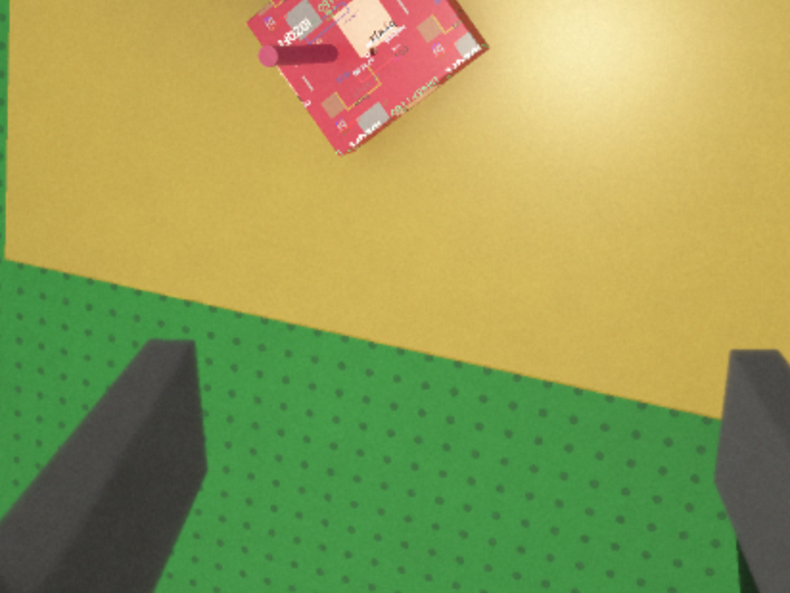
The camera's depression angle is 66°.
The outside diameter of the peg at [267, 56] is 0.9 centimetres.
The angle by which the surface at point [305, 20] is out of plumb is 90°.
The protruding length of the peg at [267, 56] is 6.4 centimetres.
